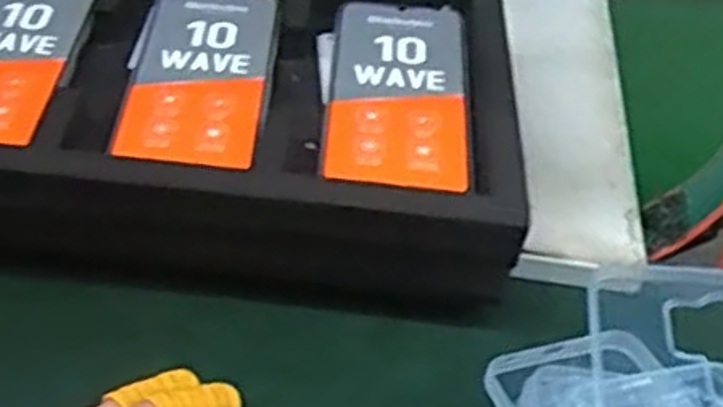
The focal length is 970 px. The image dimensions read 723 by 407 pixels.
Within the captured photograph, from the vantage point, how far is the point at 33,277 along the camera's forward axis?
519 millimetres

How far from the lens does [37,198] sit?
0.47 meters

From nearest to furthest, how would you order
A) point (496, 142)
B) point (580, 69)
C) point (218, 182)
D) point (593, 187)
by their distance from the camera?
1. point (218, 182)
2. point (496, 142)
3. point (593, 187)
4. point (580, 69)

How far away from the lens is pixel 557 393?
458mm

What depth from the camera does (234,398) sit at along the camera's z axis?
476 millimetres

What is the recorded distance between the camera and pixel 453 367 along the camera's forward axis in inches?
19.99

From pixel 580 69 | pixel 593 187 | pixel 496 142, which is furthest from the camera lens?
pixel 580 69

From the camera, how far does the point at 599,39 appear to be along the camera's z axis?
71.3cm

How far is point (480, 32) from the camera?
589mm

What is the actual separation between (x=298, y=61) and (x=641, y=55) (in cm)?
30.1

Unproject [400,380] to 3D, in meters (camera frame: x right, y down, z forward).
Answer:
(0.019, 0.090, 0.500)

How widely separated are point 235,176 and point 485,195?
12.3 cm

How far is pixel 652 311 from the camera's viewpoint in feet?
1.56

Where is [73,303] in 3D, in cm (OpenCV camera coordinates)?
(-15.6, 5.4, 51.6)

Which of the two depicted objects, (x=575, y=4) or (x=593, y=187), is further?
(x=575, y=4)

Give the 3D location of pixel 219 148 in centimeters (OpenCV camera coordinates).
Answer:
(-7.4, -2.9, 50.5)

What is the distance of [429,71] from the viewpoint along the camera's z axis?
0.57 m

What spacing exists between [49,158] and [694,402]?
32.3 centimetres

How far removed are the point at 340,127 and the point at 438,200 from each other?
0.261ft

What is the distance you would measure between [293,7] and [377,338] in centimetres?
21.7

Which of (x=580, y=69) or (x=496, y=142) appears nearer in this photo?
(x=496, y=142)

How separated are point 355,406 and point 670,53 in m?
0.43
